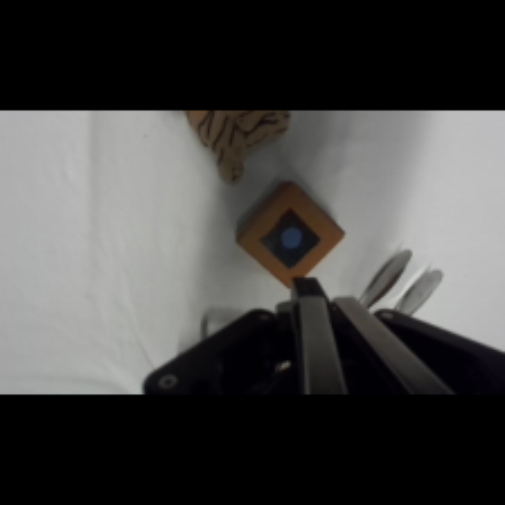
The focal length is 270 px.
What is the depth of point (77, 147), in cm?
30.1
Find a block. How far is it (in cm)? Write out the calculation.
Position in the image: (289, 233)
Edges: (260, 206), (317, 263)
Size in pixels = √((317 − 260)² + (263 − 206)²) = 81 px
Real size ≈ 9.3 cm
Distance from the camera = focal length × real size ÷ size in pixels = 270 × 9.3 ÷ 81 = 31.0 cm
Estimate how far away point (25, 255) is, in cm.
32.6
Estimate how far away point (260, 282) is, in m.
0.359
